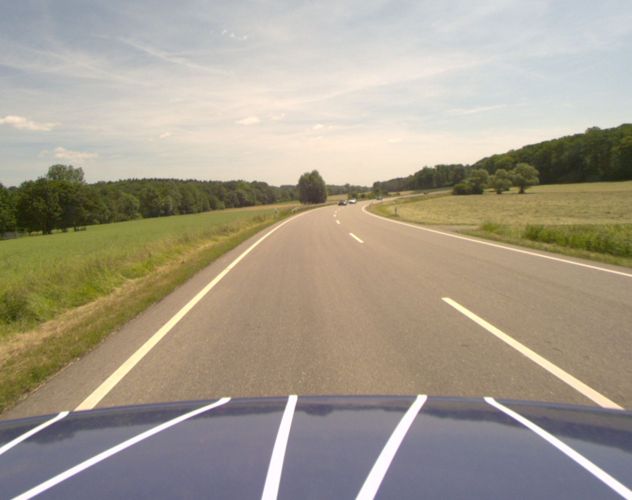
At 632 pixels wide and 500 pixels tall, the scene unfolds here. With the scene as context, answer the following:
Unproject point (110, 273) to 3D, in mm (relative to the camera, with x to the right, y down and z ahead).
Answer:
(-5289, 599, 9582)

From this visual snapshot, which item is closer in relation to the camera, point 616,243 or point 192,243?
point 616,243

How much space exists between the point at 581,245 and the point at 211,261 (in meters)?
11.2

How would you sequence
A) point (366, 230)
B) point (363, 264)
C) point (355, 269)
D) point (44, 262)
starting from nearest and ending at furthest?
point (355, 269)
point (363, 264)
point (44, 262)
point (366, 230)

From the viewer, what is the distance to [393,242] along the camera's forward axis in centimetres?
1479

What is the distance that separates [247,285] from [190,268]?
2.61 metres

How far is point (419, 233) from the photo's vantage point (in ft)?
60.1

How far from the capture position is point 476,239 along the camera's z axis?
49.9 ft

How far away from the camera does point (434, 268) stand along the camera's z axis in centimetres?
935

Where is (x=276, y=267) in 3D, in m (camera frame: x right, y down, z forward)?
(-1.01, 0.43, 9.62)

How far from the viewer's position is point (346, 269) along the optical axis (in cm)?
922

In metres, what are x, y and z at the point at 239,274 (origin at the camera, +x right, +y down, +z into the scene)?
(-1.79, 0.53, 8.78)

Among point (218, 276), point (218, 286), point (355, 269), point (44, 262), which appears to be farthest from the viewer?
point (44, 262)

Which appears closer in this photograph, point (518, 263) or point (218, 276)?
point (218, 276)

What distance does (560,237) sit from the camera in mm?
13404

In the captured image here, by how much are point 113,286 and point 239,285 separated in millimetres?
3330

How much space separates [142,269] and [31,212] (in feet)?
278

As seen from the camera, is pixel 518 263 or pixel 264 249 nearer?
pixel 518 263

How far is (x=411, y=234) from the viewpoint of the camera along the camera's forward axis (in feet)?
58.6

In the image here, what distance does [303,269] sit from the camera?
9.38 metres

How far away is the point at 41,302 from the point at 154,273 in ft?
11.6

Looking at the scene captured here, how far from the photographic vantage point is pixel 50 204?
2975 inches

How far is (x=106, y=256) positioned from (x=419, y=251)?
11996 mm
